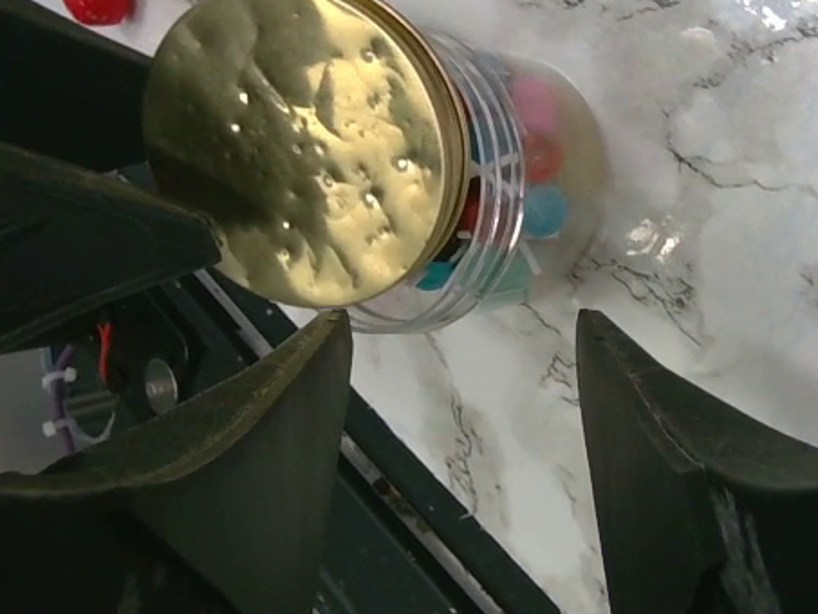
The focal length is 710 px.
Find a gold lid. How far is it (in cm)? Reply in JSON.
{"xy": [307, 116], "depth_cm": 16.5}
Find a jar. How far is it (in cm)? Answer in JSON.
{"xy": [387, 170], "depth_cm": 16.2}
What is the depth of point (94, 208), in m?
0.146
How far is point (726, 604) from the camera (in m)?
0.061
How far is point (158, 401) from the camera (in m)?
0.367
